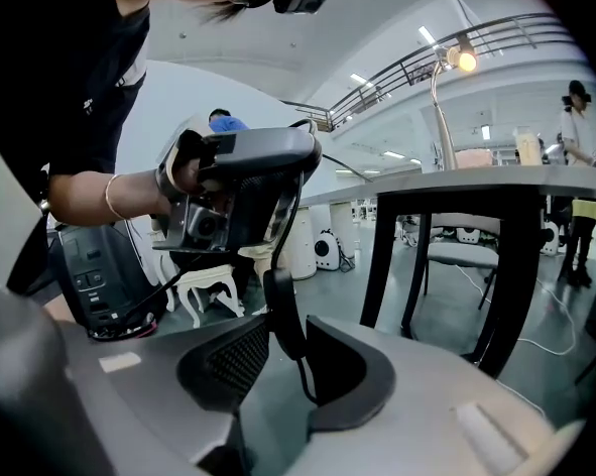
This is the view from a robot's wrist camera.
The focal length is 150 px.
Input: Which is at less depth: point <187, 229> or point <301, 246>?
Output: Point <187, 229>.
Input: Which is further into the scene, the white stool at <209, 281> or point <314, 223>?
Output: Point <314, 223>.
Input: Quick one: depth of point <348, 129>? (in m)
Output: About 3.46 m.
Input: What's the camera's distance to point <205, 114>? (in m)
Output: About 1.33 m.
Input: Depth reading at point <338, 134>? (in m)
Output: About 3.80 m.
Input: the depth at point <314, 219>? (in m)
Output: About 1.86 m.
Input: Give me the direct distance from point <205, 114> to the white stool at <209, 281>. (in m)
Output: About 1.86 m.
